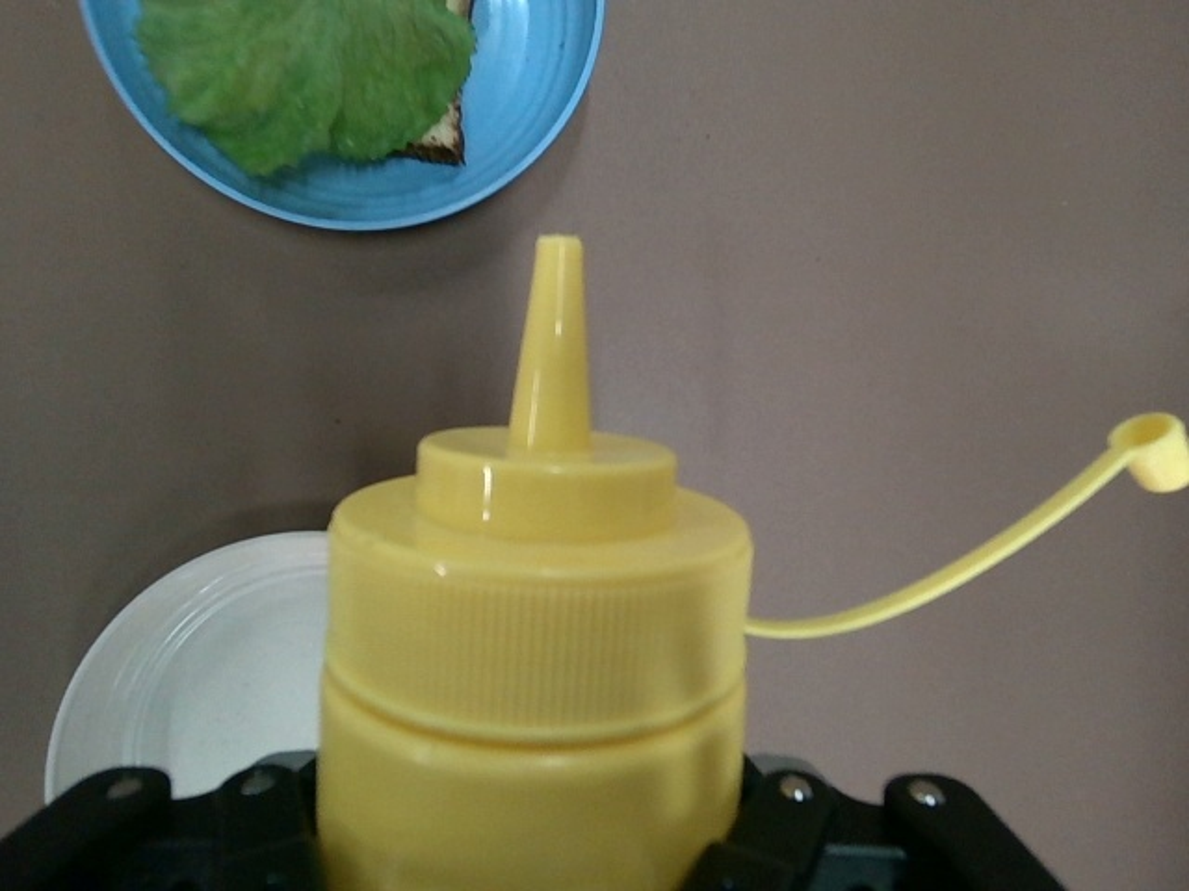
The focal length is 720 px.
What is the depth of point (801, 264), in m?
0.330
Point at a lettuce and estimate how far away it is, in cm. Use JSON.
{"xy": [283, 82], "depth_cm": 27.0}
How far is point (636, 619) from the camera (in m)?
0.082
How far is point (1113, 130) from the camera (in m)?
0.347
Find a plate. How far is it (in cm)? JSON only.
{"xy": [539, 45], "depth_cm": 30.1}
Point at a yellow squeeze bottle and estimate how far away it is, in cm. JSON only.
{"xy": [534, 672], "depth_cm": 7.7}
